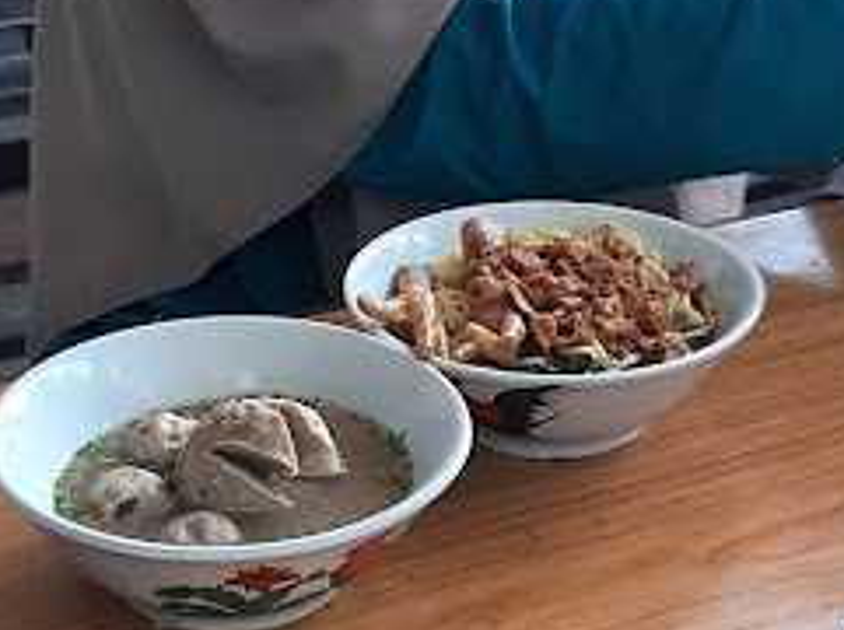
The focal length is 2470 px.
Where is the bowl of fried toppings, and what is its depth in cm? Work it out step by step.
Pixel: (558, 316)
Edges: (344, 295), (751, 330)
Apparent size = sqrt((751 - 344)^2 + (330 - 295)^2) = 409 px
True size: about 15.2 cm
Depth = focal length * true size / apparent size = 2470 * 15.2 / 409 = 91.8 cm
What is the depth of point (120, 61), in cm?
106.8
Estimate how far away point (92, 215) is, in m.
1.103
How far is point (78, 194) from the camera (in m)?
1.108
